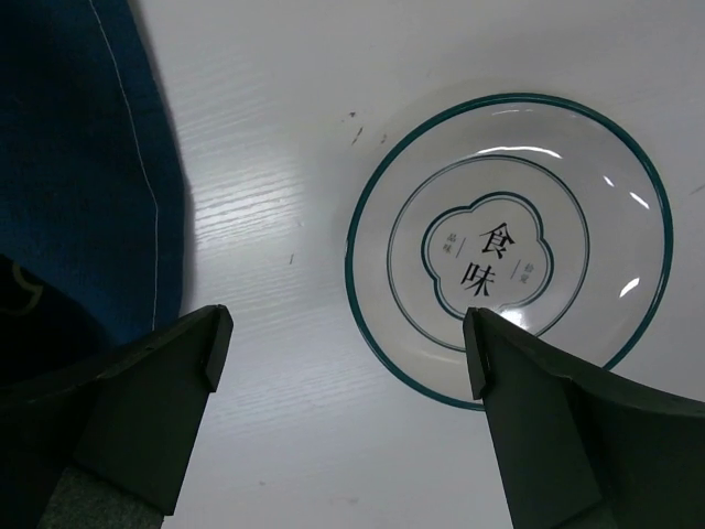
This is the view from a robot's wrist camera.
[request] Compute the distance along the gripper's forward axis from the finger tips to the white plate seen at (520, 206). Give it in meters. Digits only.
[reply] 0.101
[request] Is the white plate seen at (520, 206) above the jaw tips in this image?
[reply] yes
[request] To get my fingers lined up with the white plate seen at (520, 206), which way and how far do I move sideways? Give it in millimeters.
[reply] right 95
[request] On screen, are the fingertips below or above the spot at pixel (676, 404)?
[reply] above
